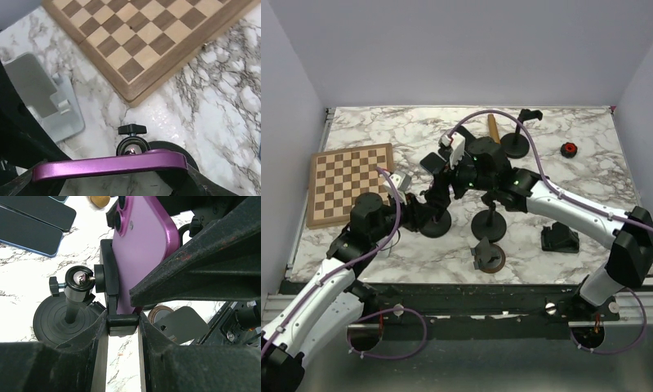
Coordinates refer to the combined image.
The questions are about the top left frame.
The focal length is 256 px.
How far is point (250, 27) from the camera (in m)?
0.385
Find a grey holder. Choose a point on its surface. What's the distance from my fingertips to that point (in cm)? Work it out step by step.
Where the fingertips would meet: pixel (114, 167), depth ~ 14.9 cm
Grey holder: pixel (48, 100), depth ~ 36.4 cm
Ahead = object depth - fingertip depth = 36.4 - 14.9 = 21.5 cm
Right of the fingertips ~ -10.3 cm
Down from the fingertips ~ -6.8 cm
Total distance = sqrt(ahead**2 + right**2 + down**2) = sqrt(21.5**2 + (-10.3)**2 + (-6.8)**2) = 24.8 cm
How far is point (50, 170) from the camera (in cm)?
11.6
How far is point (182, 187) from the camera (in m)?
0.131
